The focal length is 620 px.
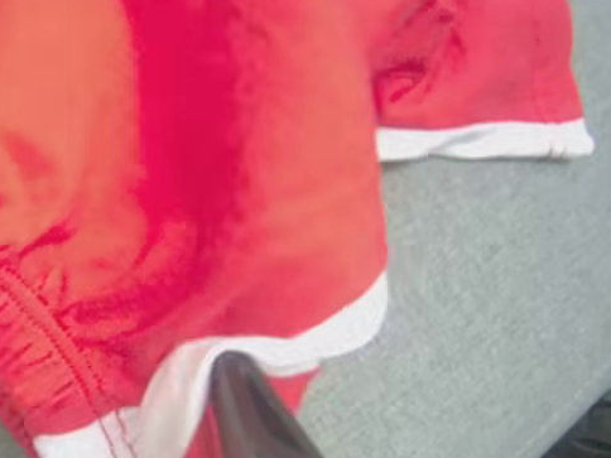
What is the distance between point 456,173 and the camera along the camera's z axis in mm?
227

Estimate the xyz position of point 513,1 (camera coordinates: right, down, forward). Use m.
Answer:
(0.062, -0.070, 0.232)

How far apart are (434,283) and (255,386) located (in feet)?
0.416

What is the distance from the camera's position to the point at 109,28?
12.0 centimetres

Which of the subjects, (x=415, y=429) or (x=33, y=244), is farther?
(x=415, y=429)

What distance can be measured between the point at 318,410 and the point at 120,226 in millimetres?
87

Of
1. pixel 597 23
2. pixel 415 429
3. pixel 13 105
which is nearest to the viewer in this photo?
pixel 13 105

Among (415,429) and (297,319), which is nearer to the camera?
(297,319)

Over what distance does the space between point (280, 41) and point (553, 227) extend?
0.154 m

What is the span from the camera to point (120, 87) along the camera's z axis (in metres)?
0.121

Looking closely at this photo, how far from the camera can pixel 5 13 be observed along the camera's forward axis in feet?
0.359

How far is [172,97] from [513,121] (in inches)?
5.25

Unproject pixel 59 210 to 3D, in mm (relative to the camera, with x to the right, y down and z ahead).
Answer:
(-45, -5, 112)

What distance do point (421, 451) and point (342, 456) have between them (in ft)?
0.093

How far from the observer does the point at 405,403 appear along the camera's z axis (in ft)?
0.638

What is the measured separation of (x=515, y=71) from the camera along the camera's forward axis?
225 millimetres

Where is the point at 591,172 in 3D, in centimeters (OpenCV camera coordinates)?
(9.5, -1.8, 25.8)

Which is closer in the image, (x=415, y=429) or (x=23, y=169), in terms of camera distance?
(x=23, y=169)

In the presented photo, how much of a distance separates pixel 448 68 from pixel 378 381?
95 millimetres

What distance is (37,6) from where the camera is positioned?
0.113 meters

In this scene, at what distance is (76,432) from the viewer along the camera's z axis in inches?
4.23

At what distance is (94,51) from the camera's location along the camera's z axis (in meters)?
0.118

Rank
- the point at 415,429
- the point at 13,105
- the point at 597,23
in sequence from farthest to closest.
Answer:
the point at 597,23 > the point at 415,429 > the point at 13,105
